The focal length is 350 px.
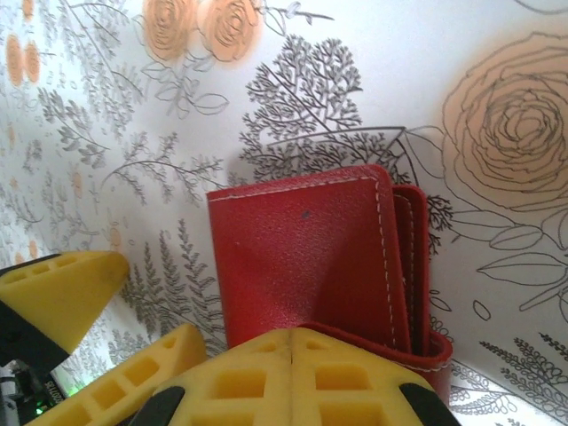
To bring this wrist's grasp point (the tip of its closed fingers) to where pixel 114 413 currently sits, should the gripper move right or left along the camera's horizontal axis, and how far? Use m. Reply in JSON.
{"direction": "left", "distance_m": 0.052}

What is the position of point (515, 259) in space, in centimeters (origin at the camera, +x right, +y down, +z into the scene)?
(5.5, 1.1, 8.3)

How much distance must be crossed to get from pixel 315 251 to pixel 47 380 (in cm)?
37.5

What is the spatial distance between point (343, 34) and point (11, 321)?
0.202m

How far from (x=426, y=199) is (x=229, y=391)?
0.223 ft

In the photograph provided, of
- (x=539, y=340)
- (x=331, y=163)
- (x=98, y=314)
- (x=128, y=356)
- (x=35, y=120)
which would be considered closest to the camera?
(x=539, y=340)

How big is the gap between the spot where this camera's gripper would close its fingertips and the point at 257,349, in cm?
1.7

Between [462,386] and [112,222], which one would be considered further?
[112,222]

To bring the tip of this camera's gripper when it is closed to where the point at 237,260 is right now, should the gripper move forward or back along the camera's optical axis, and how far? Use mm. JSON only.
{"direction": "forward", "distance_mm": 23}

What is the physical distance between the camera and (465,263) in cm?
9.0

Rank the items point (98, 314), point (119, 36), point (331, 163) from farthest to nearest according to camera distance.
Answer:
point (98, 314), point (119, 36), point (331, 163)

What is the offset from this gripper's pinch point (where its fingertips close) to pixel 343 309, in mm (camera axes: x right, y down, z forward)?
(14, -10, -2)

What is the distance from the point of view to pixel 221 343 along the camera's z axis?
160 millimetres

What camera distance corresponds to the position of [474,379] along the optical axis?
3.65 inches

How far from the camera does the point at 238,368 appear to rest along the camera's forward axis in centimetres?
7.0

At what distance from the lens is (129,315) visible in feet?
0.704

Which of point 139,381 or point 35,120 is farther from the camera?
point 35,120

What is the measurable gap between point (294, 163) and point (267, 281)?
0.135 feet

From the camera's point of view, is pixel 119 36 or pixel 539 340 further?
pixel 119 36

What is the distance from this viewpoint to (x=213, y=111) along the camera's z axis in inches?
5.58

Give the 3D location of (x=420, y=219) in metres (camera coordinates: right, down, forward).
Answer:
(0.035, 0.002, 0.090)

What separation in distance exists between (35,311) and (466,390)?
0.654 feet

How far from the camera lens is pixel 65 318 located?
189 mm

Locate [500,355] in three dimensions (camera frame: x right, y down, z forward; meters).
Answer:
(0.055, 0.037, 0.088)

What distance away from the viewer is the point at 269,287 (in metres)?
0.108

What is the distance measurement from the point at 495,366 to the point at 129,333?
20.4 cm

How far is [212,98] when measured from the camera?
0.141 meters
